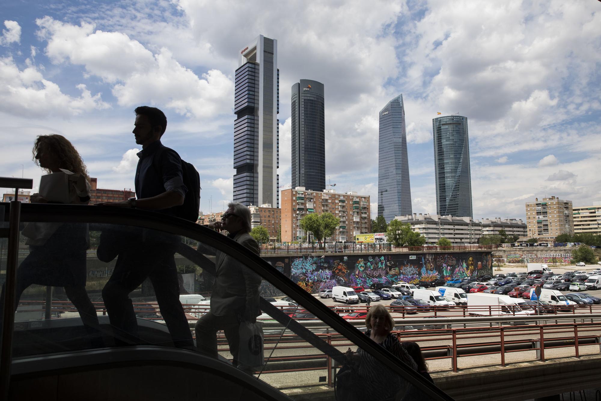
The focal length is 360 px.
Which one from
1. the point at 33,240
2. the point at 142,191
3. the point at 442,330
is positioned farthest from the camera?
the point at 442,330

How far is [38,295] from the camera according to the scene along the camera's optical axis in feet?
5.23

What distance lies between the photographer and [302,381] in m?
2.06

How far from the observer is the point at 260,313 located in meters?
1.99

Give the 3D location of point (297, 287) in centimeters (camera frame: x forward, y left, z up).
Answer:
(205, 2, -49)

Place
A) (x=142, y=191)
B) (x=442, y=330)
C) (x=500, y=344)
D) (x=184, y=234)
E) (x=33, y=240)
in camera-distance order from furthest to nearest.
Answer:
(x=500, y=344) > (x=442, y=330) > (x=142, y=191) > (x=184, y=234) > (x=33, y=240)

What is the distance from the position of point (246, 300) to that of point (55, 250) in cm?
93

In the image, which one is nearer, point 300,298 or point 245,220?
point 300,298

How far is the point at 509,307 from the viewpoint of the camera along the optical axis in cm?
1906

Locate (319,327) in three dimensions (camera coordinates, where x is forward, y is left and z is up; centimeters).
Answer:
(208, -11, -73)

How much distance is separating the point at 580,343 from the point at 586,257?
85413 mm

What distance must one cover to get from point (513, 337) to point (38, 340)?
1420 cm

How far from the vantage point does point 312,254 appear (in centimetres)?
4578

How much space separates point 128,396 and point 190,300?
503 millimetres

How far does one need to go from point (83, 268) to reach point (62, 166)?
0.59 m

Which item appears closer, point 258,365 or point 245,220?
point 258,365

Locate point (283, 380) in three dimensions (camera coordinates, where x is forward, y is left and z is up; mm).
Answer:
(2020, 95, -1007)

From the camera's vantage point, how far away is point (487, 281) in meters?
53.1

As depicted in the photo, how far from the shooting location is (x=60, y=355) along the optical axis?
1.58 m

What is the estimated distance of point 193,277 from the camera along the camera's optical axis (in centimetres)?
194

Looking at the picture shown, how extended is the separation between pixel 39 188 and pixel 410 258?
53.7 m

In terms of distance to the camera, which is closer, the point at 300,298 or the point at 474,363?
the point at 300,298

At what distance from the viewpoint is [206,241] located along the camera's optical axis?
1.85 meters
